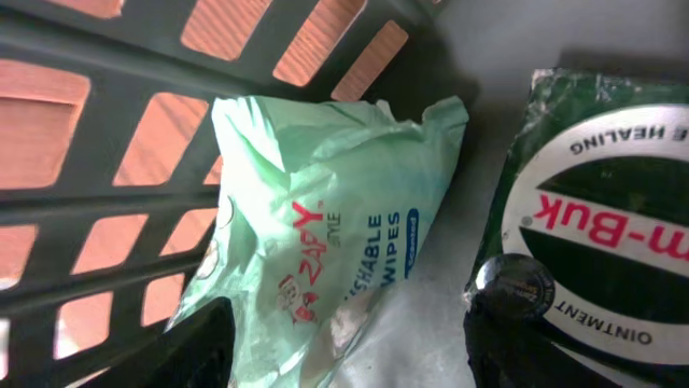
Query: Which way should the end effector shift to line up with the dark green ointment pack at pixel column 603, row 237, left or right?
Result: Right
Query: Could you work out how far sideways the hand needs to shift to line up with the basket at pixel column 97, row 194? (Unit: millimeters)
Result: Left: 53mm
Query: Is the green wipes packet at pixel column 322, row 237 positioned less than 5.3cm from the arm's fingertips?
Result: Yes
